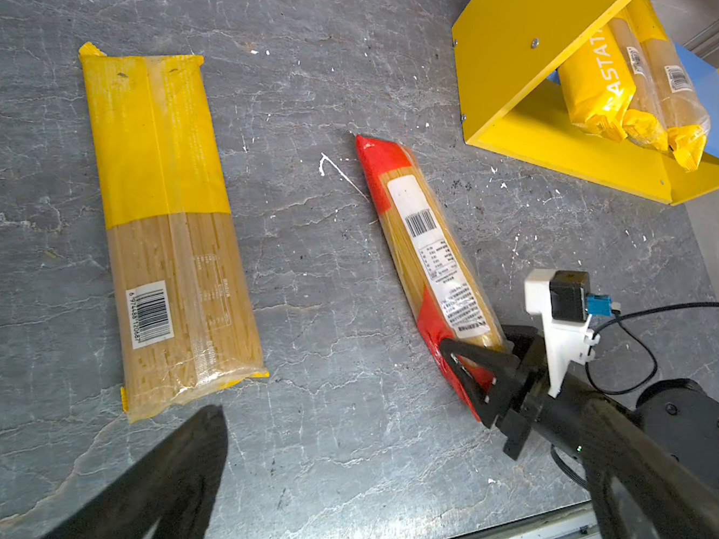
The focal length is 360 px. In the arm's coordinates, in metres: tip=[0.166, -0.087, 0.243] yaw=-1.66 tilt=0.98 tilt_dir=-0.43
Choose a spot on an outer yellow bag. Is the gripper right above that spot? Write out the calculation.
Outer yellow bag: pixel (598, 86)
Where the gripper would land: (267, 409)
Offset right in the picture ≈ 0.239 m
Offset up in the picture ≈ 0.257 m
Picture right, in the arm's axes = (cos(yaw), sin(yaw)) = (cos(-1.66), sin(-1.66)) = (-0.089, -0.996)
Picture up, in the arm's axes = (-sin(yaw), cos(yaw)) = (0.996, -0.089)
Move = offset right × picture right + offset up × picture up = 0.239 × (-0.089, -0.996) + 0.257 × (0.996, -0.089) = (0.235, -0.261) m
New position = tip + move = (0.166, -0.087) + (0.235, -0.261) = (0.401, -0.348) m
Distance to move = √(0.235² + (-0.261)²) = 0.351 m
Lined up (within 0.02 m)? 0.351 ≥ 0.02, so no
